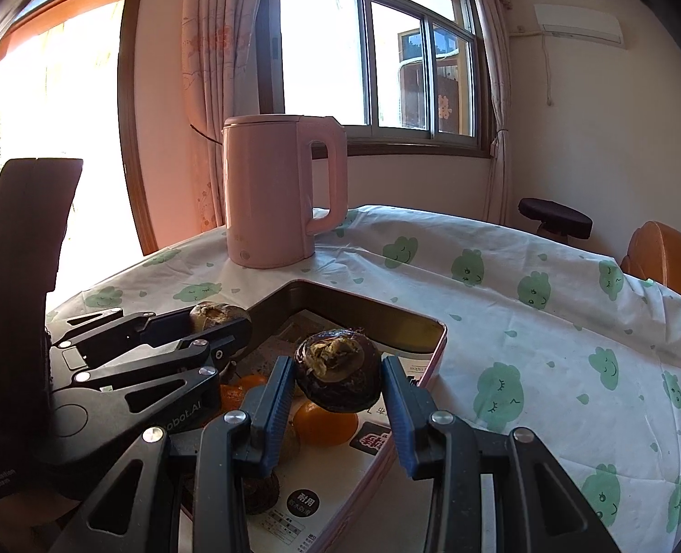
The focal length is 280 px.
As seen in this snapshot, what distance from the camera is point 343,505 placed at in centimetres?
8.8

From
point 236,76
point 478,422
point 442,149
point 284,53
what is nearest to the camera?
point 478,422

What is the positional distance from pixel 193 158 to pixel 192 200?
0.156 metres

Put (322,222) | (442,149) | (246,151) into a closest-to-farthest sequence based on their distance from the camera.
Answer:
(246,151), (322,222), (442,149)

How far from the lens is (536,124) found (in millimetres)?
1634

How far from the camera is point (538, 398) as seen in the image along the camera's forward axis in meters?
0.168

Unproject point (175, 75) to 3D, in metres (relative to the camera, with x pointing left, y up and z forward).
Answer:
(0.561, 0.709, 0.657)

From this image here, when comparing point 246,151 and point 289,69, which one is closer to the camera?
point 246,151

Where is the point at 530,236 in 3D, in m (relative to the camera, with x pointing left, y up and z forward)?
(-0.260, 0.058, 0.318)

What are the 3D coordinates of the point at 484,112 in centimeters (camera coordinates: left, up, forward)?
(-112.8, 130.0, 172.1)

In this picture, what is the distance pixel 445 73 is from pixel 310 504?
224.0cm

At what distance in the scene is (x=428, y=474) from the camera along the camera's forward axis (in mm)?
59

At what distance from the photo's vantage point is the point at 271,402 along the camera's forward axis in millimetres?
80

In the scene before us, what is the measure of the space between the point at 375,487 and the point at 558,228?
199.2cm

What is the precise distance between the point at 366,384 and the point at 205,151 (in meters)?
0.962

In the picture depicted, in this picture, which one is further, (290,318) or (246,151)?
(246,151)

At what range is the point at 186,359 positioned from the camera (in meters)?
0.105

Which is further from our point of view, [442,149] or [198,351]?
[442,149]

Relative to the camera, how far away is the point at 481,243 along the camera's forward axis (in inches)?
13.12

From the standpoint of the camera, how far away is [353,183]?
1.304m

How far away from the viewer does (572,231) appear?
1359 mm

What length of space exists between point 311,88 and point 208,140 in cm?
59.5

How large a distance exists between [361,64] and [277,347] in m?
1.505
